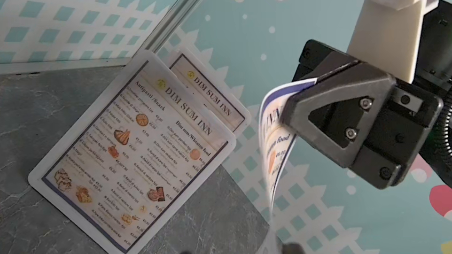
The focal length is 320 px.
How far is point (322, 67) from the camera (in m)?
0.223
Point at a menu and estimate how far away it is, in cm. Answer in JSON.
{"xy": [151, 143], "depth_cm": 40.7}
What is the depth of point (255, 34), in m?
0.776
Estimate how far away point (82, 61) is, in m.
0.679
